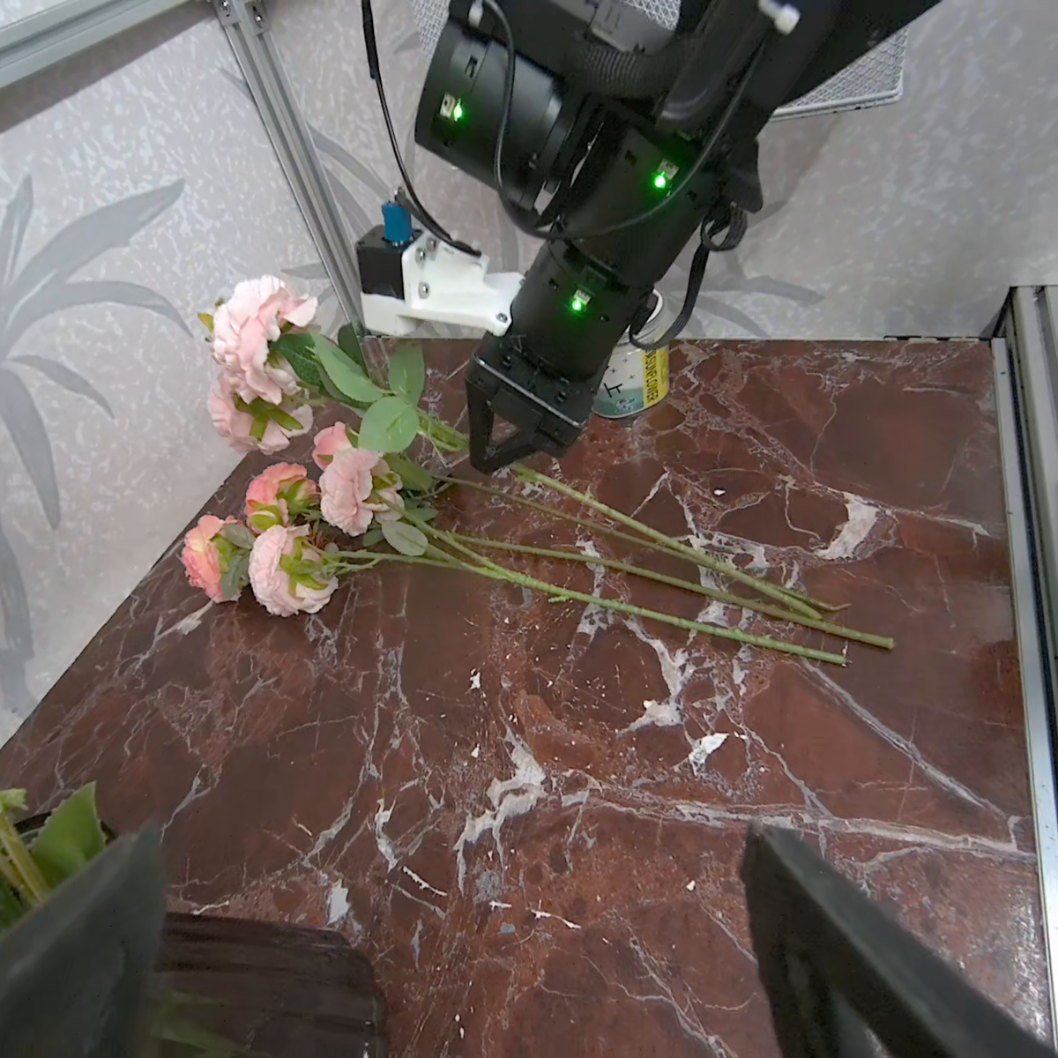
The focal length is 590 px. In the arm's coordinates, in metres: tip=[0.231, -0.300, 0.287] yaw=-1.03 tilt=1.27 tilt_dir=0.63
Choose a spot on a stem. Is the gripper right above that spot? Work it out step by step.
Stem: at (477, 541)
Spot straight below the gripper: below the picture
Error right in the picture ≈ -0.055 m
Error up in the picture ≈ 0.328 m
Picture right, in the arm's axes = (cos(yaw), sin(yaw)) = (cos(-1.03), sin(-1.03)) = (0.515, -0.857)
Picture up, in the arm's axes = (-sin(yaw), cos(yaw)) = (0.857, 0.515)
Move = error right × picture right + error up × picture up = -0.055 × (0.515, -0.857) + 0.328 × (0.857, 0.515) = (0.253, 0.216) m
Target = tip + move = (0.231, -0.300) + (0.253, 0.216) = (0.484, -0.084) m
Length of the move = √(0.253² + 0.216²) = 0.333 m
Lined up (within 0.02 m)? 0.333 ≥ 0.02, so no
